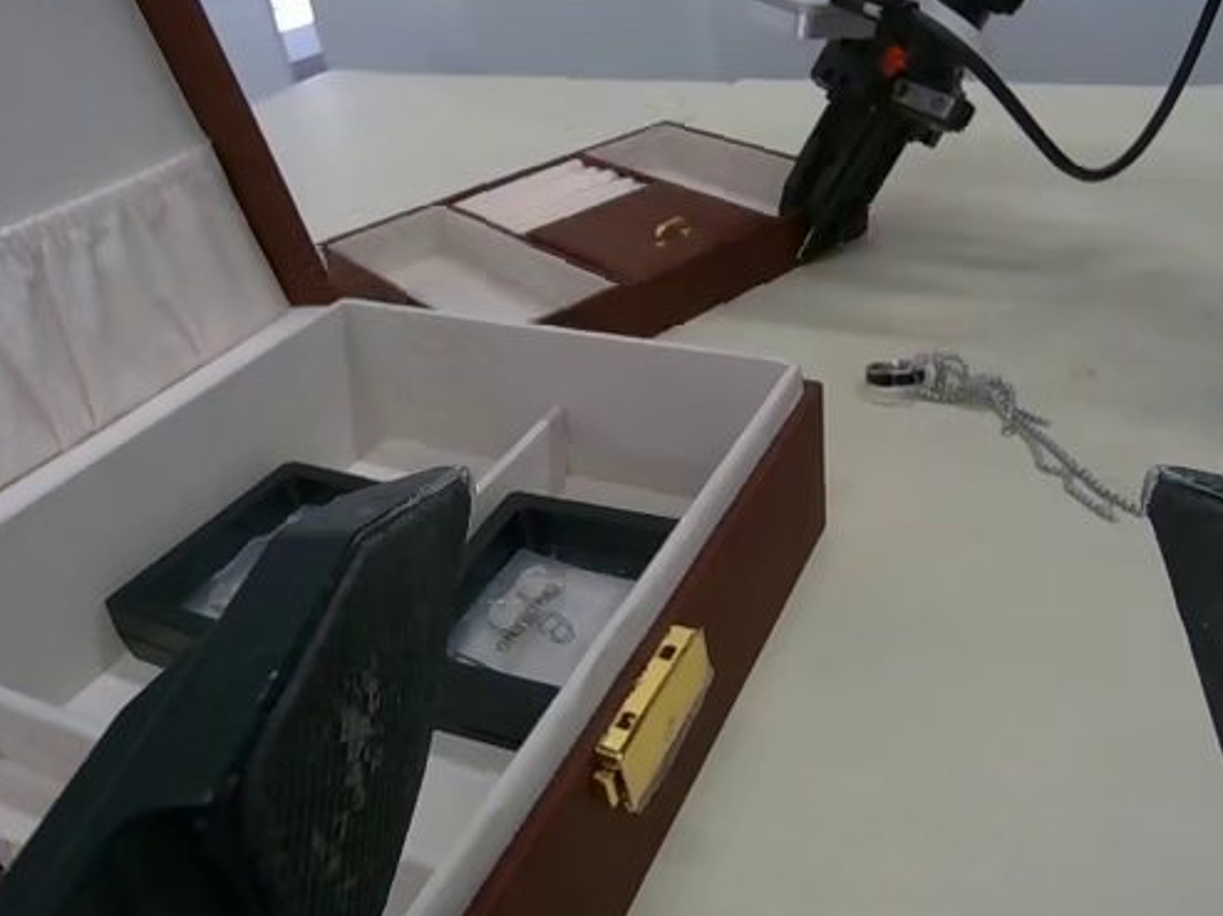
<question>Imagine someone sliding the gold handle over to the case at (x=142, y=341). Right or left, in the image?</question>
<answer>left</answer>
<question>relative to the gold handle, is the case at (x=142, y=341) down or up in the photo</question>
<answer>up</answer>
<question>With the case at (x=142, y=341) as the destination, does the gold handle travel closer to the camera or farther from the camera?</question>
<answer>farther</answer>
